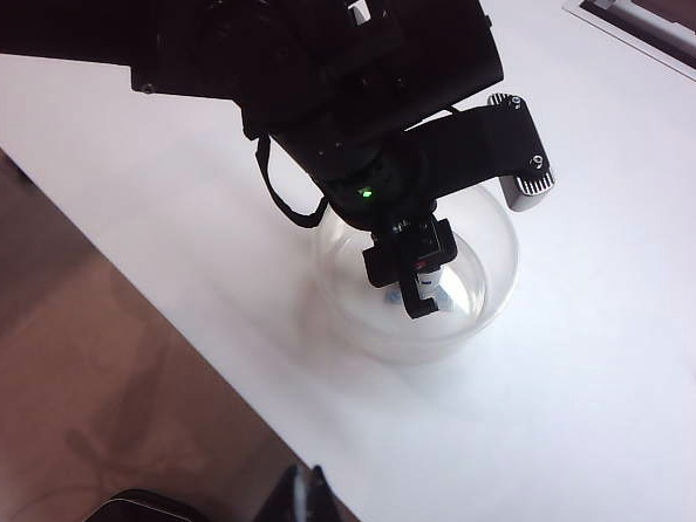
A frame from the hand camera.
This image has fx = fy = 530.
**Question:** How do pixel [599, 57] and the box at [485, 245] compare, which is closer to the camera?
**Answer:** Looks like the box at [485, 245].

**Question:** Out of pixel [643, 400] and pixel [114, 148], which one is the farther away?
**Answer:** It's pixel [114, 148].

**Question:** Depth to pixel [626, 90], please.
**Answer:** Depth: 55cm.

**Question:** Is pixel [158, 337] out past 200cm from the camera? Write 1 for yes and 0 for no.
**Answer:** 0

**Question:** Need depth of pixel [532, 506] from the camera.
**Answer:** 39cm from the camera.

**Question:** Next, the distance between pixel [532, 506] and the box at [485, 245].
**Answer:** roughly 21cm

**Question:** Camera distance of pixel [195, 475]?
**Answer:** 110cm, roughly.

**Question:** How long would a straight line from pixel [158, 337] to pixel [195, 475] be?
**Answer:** Roughly 32cm in a straight line.

